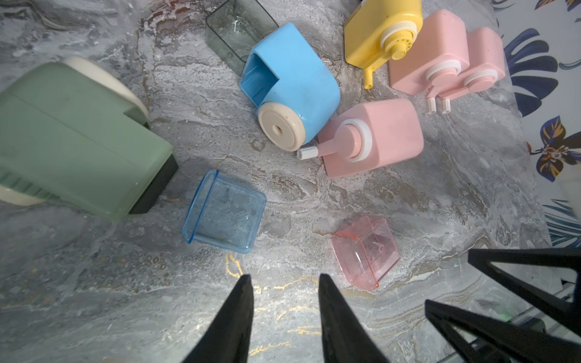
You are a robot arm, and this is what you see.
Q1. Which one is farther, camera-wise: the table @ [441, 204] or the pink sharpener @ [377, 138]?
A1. table

